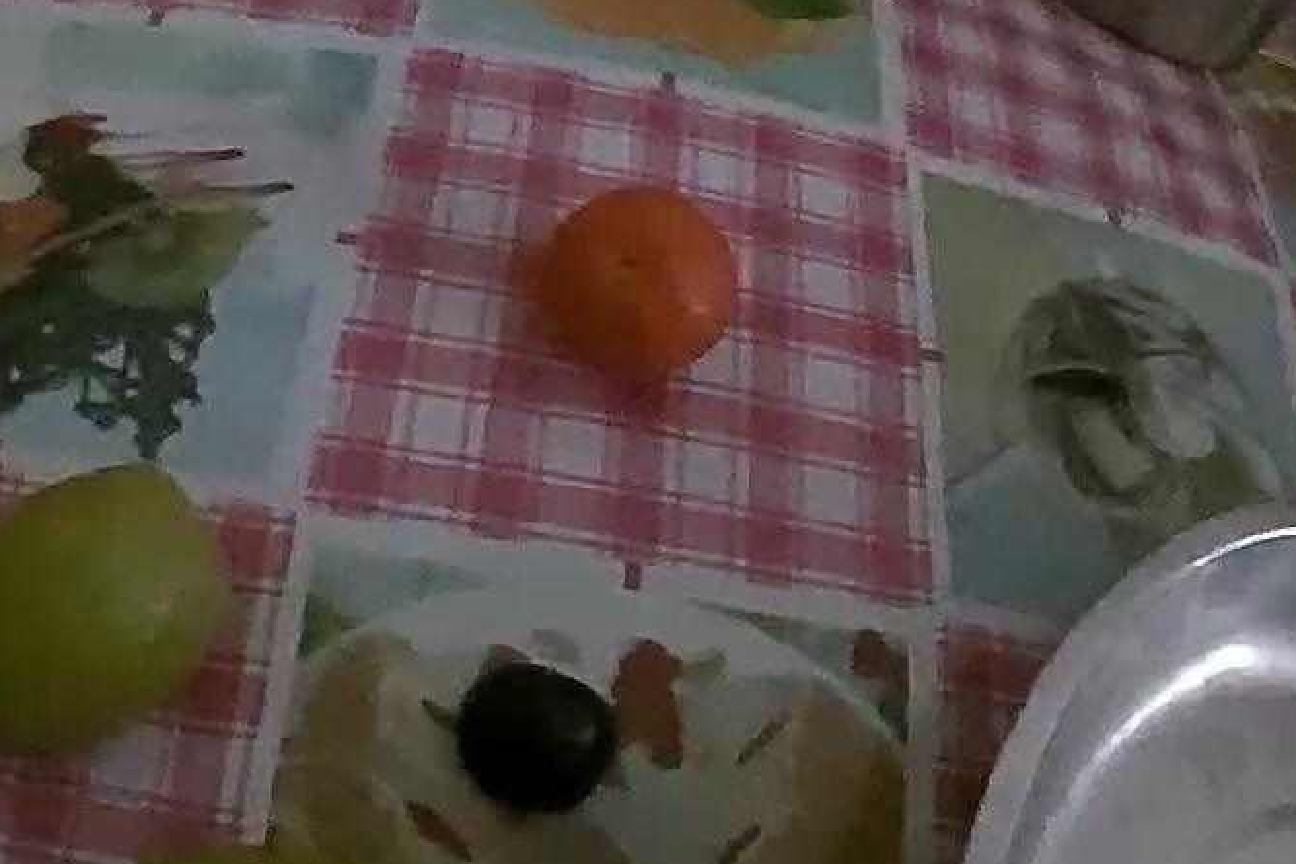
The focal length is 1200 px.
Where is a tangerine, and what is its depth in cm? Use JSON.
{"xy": [635, 283], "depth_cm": 21.0}
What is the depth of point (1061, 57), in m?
0.298
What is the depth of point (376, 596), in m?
0.210
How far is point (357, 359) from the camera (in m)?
0.226
